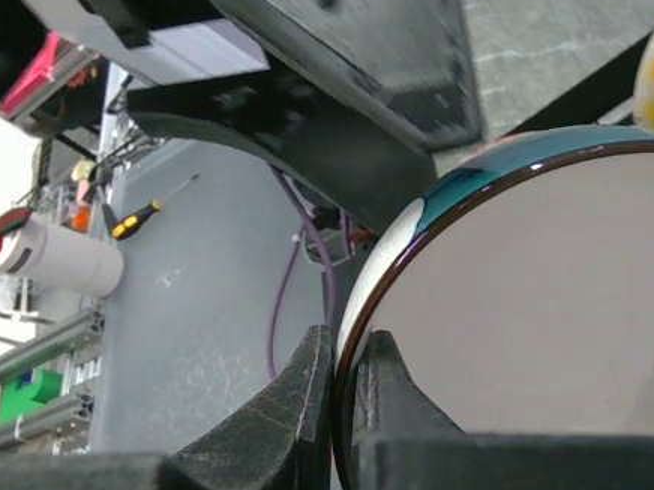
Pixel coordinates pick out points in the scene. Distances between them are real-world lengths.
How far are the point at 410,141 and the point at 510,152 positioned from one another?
25 mm

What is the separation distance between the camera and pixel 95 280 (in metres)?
0.911

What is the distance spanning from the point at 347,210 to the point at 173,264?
69.2cm

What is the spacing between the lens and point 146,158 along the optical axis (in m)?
1.039

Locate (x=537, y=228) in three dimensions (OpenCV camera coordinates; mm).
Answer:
(46, -4, 139)

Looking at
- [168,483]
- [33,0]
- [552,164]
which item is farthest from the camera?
[33,0]

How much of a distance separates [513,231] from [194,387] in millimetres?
652

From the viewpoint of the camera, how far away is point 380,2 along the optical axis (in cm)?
11.6

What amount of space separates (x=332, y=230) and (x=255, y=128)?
0.479 meters

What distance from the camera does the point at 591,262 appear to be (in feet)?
0.474

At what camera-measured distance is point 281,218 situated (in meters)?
0.766

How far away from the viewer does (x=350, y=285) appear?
646 millimetres

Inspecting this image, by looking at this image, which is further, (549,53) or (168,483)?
(549,53)

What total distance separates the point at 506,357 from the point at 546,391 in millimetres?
16

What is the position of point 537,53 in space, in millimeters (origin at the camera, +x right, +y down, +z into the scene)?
(208, -189, 628)

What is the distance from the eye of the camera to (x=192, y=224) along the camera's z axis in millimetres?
878

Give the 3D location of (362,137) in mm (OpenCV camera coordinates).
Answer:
(12, -35, 213)

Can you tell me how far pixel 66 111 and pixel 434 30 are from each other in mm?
1538

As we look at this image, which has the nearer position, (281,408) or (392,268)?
(281,408)

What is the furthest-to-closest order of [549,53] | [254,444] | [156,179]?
[156,179], [549,53], [254,444]

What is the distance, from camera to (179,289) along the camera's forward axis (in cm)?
83.7

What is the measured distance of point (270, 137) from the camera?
0.715 feet

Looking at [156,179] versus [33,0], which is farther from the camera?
[156,179]
